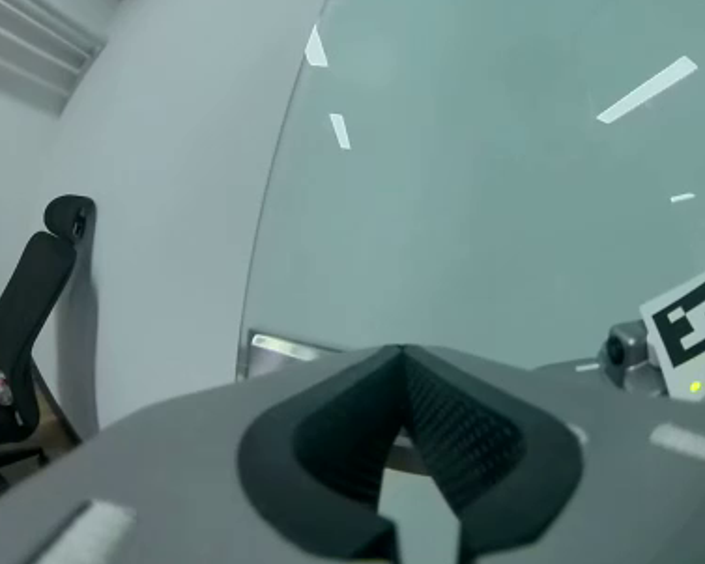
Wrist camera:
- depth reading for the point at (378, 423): 10.4 centimeters
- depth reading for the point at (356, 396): 9.0 centimeters
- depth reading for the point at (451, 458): 8.7 centimeters
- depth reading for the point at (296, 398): 7.9 centimeters
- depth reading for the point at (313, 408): 7.4 centimeters
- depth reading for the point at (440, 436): 9.1 centimeters
